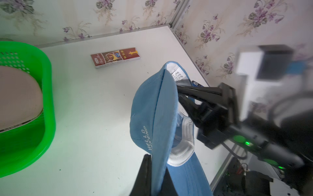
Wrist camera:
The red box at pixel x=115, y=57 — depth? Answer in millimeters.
439 mm

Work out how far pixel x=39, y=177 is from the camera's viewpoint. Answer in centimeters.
27 cm

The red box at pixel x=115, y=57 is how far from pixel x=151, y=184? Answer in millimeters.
449 mm

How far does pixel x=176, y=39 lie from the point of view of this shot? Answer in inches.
26 in

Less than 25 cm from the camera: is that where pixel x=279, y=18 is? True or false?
false

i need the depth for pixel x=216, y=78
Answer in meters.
0.67 m

